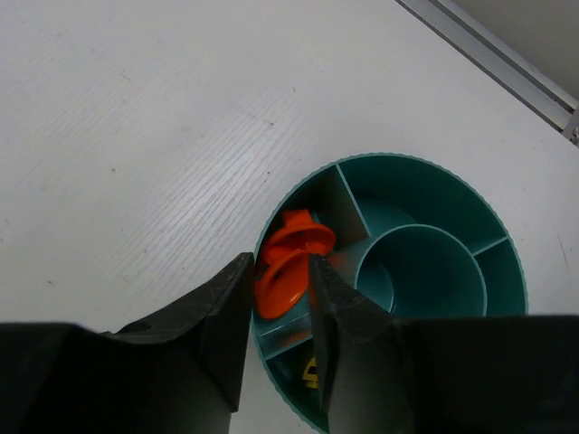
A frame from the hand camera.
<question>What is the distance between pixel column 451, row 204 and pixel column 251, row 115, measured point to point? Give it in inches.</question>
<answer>6.5 inches</answer>
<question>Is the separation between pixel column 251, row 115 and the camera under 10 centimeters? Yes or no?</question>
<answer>No</answer>
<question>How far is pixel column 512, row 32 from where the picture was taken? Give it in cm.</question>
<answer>35.6 centimeters</answer>
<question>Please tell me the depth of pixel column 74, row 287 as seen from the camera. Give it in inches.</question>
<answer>9.4 inches</answer>
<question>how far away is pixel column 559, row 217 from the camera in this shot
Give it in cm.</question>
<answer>31.3 centimeters</answer>
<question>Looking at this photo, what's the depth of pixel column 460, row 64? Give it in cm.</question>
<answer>32.7 centimeters</answer>
